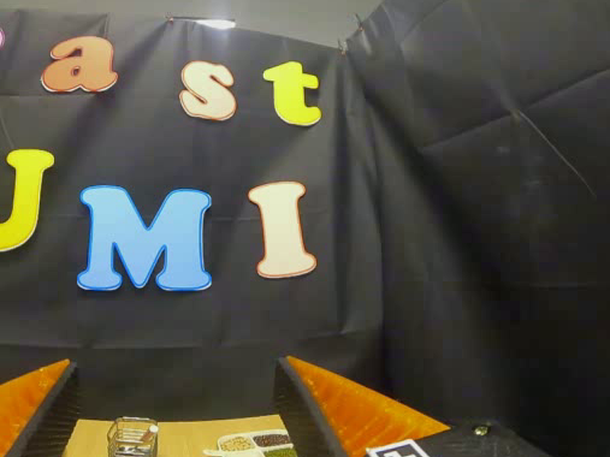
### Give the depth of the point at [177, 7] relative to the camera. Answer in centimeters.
220.1cm

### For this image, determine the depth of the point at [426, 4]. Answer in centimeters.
90.6cm

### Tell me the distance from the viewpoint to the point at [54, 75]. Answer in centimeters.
86.0cm

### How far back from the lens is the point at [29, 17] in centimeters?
85.3cm

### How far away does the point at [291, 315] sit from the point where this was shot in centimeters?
92.7cm

